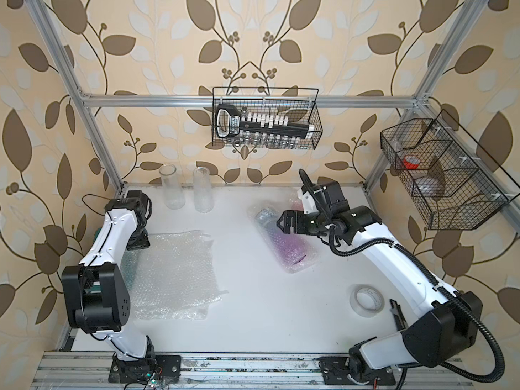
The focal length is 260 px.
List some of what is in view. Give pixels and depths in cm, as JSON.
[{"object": "clear ribbed glass vase", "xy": [204, 201], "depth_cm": 114.9}, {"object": "black socket set holder", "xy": [230, 120], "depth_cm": 85.4}]
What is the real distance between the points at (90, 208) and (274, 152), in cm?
76.1
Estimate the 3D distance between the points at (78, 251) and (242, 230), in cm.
62.3
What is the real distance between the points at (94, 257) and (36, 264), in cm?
40.9
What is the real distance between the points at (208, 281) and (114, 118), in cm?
71.9
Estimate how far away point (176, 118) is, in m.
1.007
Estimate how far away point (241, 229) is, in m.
1.068
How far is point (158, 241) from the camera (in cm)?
98.8
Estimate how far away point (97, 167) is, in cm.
112.3
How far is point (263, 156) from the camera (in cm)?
114.6
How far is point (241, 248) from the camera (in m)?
1.010
